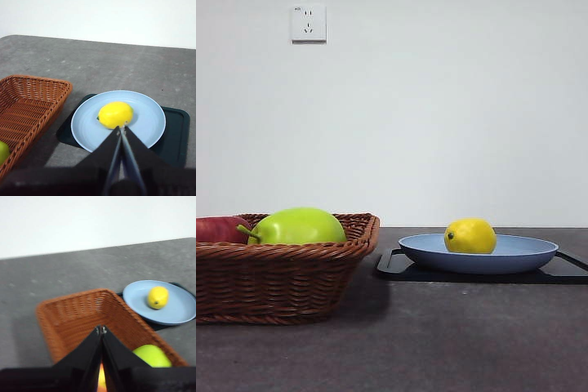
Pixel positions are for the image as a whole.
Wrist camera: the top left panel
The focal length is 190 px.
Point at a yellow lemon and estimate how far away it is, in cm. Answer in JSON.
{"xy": [115, 114], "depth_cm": 37.7}
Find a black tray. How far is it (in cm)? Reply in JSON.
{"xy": [175, 132], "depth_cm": 39.8}
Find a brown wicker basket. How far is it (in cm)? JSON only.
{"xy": [21, 107], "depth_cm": 47.6}
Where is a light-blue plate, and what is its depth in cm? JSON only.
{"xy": [152, 115], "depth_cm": 42.5}
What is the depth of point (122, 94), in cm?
47.6
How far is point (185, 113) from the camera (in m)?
0.44
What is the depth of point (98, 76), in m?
0.60
